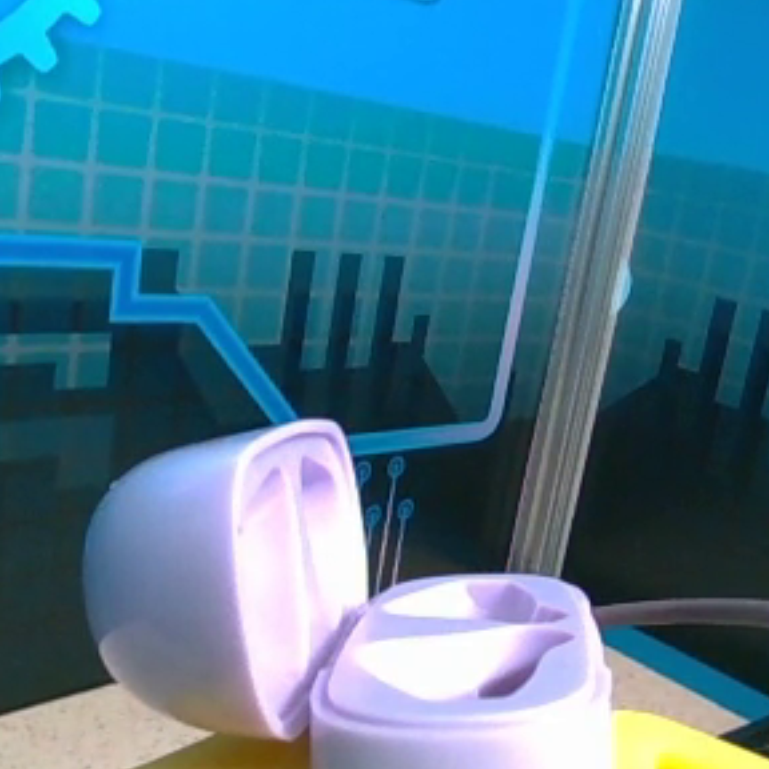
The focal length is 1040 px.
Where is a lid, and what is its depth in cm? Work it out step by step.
Location: (228, 548)
Endpoints: (207, 443), (249, 736)
Span in the image = √((249 − 207)² + (736 − 443)²) = 296 px
Real span ≈ 2.1 cm
Distance from the camera = focal length × real span / span in the image = 1040 × 2.1 / 296 = 7.4 cm
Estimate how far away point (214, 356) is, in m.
0.684
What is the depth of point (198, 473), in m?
0.074
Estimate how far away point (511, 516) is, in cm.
97.7
